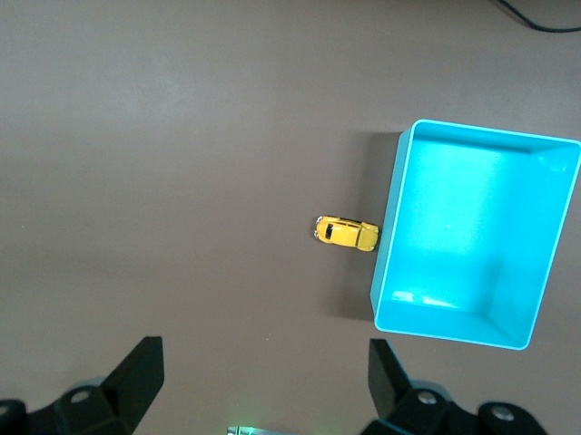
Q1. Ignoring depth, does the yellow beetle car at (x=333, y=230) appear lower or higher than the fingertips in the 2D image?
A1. The yellow beetle car at (x=333, y=230) is higher in the 2D image.

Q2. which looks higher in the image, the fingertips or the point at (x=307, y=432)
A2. In the image, the fingertips appear higher than the point at (x=307, y=432).

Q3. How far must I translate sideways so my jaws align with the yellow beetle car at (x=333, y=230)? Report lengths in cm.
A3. It comes to 8.3 centimeters to the right.

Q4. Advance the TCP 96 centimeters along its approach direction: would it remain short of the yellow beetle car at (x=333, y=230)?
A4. no

